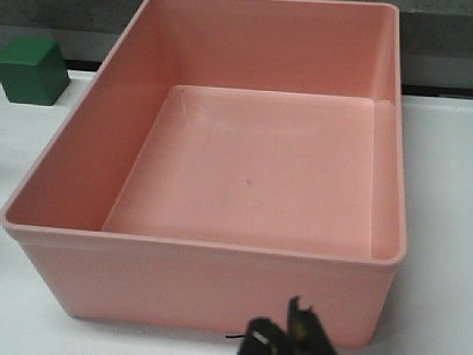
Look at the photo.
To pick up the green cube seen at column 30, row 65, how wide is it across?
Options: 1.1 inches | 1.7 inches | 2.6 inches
2.6 inches

